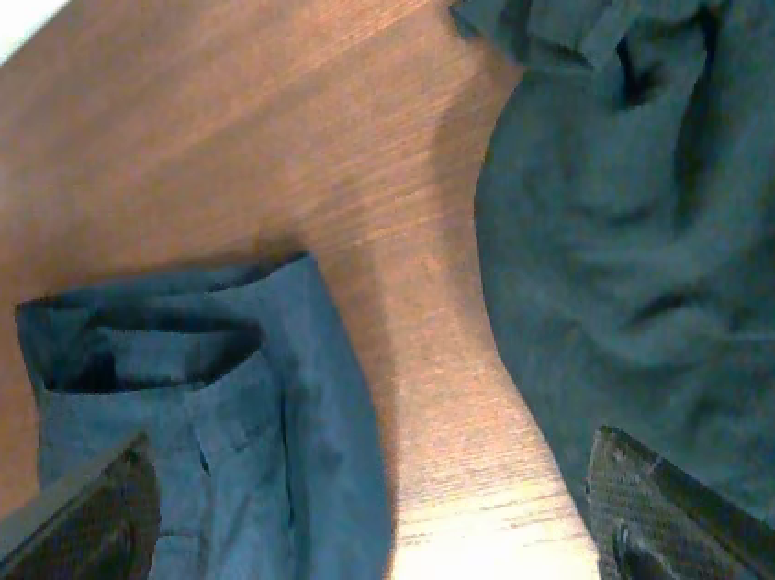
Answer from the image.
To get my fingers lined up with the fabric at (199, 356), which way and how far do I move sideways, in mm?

104 mm to the left

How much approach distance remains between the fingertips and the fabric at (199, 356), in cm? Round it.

21 cm

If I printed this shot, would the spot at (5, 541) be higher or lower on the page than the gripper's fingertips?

lower

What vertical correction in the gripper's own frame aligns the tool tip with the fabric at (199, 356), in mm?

136 mm down

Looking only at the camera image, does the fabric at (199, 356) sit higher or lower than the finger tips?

higher

